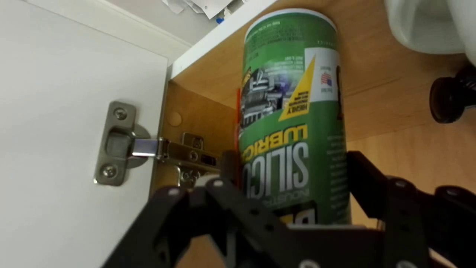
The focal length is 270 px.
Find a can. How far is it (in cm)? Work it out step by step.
Pixel: (294, 85)
Opposite edges: (238, 122), (343, 114)
Apparent span = sqrt((343 - 238)**2 + (122 - 114)**2) = 105 px
Actual span ~ 6.0 cm
Distance from the camera = focal length * actual span / apparent span = 270 * 6.0 / 105 = 15.4 cm
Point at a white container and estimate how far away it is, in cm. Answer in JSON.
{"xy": [428, 29], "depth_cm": 16.1}
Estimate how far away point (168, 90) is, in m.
0.255
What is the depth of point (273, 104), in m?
0.148
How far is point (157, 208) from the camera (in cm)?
10.3
